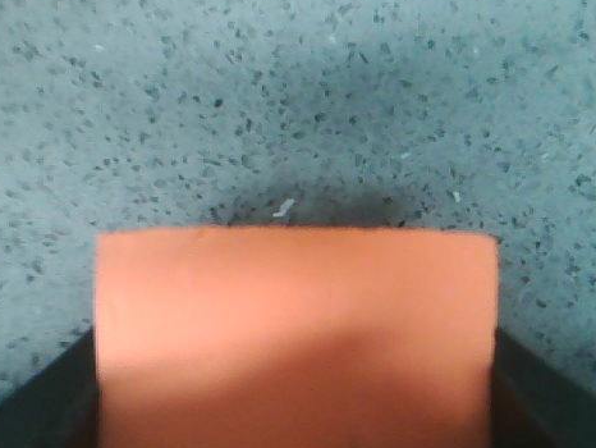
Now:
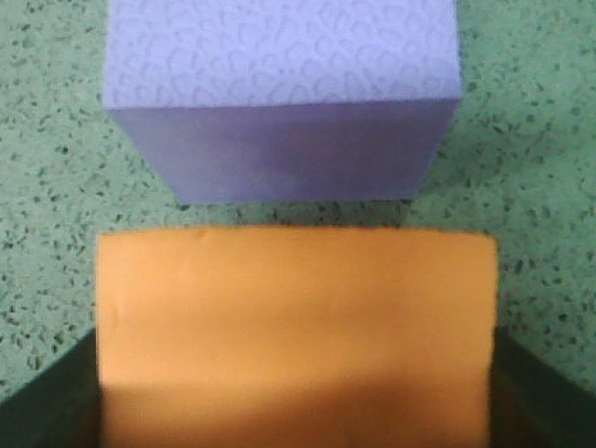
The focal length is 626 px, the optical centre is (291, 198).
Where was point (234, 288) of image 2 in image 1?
moved
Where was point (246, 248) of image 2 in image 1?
moved
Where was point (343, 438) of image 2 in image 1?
moved
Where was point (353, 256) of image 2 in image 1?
moved
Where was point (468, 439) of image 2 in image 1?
moved
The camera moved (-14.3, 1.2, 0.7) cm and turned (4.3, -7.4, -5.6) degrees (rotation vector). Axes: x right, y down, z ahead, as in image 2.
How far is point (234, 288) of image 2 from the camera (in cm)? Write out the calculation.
Match in image 1: it moved, so can't triangulate
Depth by eye ≈ 8.7 cm
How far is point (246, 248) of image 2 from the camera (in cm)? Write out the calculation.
Match in image 1: it moved, so can't triangulate
Depth by eye ≈ 8.7 cm
